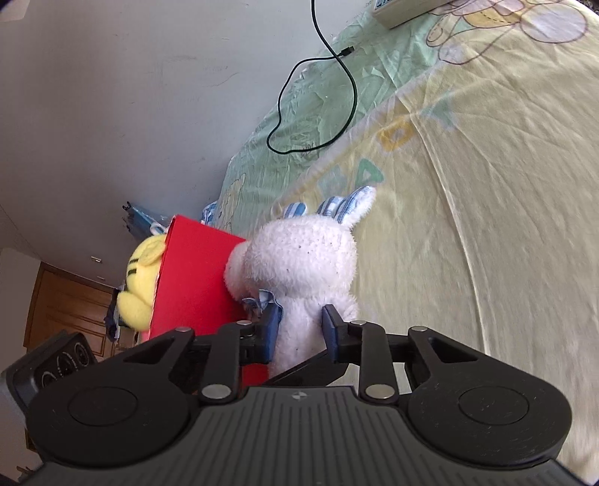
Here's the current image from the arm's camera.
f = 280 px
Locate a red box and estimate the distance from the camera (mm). (195, 280), 260 mm
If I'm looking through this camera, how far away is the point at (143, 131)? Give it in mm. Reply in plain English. From the look of it, the point at (143, 131) is 625 mm from the camera.
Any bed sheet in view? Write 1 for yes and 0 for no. 1
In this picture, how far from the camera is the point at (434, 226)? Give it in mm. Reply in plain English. The distance between the lens and the point at (434, 226) is 163 mm.
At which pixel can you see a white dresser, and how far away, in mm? I can't find the white dresser in this picture.
